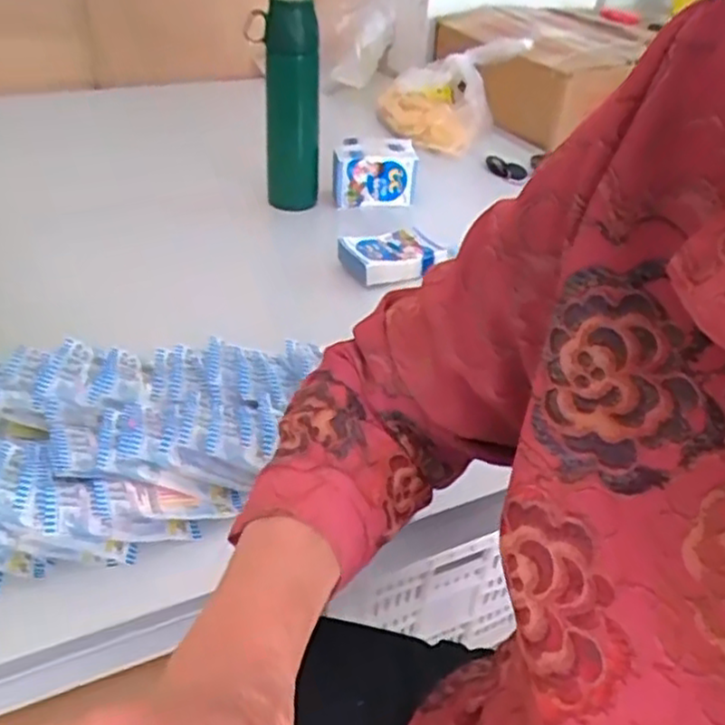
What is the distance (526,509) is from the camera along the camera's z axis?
10.87 inches

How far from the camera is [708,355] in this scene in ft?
0.760

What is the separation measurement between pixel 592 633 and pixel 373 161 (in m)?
0.828

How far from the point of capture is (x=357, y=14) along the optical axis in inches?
61.00

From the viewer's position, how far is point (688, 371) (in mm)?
237

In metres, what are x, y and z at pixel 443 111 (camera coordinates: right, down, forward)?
(0.145, -0.448, 1.259)

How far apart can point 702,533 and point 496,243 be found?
0.459 ft

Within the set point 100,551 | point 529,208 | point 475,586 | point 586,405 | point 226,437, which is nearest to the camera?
point 586,405

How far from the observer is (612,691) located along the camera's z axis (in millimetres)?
252

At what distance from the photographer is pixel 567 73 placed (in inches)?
47.47

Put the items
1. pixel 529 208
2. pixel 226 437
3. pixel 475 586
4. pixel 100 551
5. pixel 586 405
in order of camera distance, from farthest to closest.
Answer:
1. pixel 475 586
2. pixel 226 437
3. pixel 100 551
4. pixel 529 208
5. pixel 586 405

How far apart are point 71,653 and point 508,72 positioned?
118.7 centimetres

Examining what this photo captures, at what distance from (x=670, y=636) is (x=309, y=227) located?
883mm

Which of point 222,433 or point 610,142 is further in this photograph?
point 222,433

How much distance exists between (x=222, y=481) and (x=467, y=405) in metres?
0.239

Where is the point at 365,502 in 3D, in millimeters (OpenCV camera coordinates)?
(1, 68, 342)

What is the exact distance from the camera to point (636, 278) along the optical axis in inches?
9.55

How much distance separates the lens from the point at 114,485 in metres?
0.465

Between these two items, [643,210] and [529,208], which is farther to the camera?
[529,208]

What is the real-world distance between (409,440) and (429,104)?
105.1cm

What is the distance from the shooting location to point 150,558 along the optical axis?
47.4 centimetres

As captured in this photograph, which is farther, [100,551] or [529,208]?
[100,551]

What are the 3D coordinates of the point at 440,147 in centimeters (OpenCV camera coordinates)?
(12.8, -35.6, 116.4)
